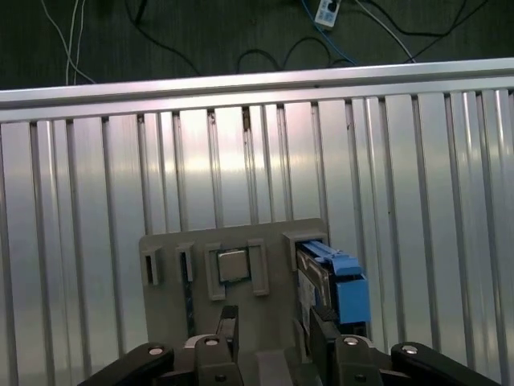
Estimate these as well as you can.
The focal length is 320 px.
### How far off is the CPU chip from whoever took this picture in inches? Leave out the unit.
13.5

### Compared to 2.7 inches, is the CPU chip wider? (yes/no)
no

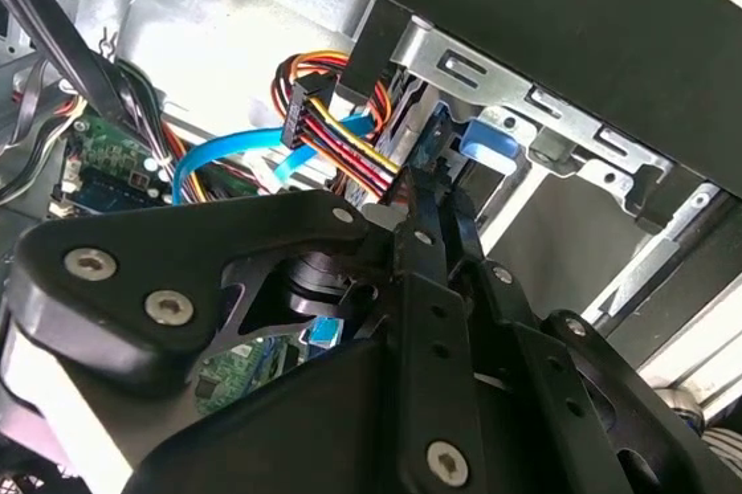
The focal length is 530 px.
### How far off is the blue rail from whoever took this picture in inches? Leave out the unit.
5.8

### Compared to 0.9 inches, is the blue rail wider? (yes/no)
no

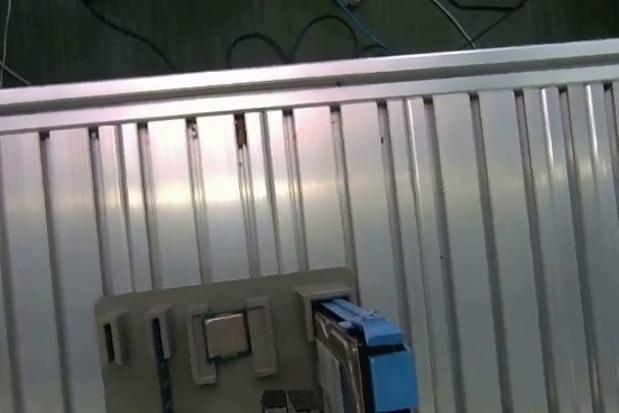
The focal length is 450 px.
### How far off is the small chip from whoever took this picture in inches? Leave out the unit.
13.6

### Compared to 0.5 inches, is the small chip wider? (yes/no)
yes

